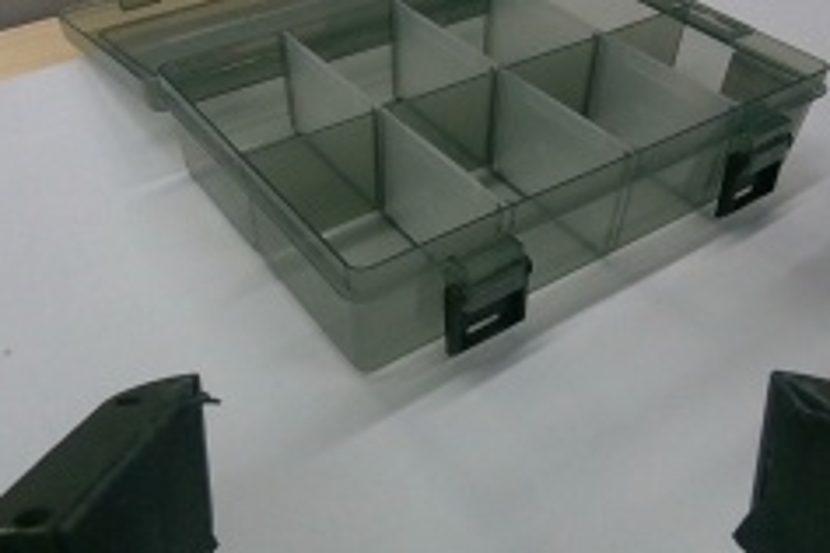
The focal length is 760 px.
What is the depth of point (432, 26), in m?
0.28
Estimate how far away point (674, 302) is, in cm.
24.7
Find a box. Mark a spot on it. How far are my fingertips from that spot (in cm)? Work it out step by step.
Where the fingertips would meet: at (487, 415), depth ≈ 11.4 cm
Box: at (467, 110), depth ≈ 26.2 cm
Forward = object depth − fingertip depth = 26.2 − 11.4 = 14.8 cm
Right of the fingertips ≈ 0.6 cm
Down from the fingertips ≈ -9.5 cm
Total distance = √(forward² + right² + down²) = √(14.8² + 0.6² + (-9.5)²) = 17.6 cm
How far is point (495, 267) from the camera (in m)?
0.21
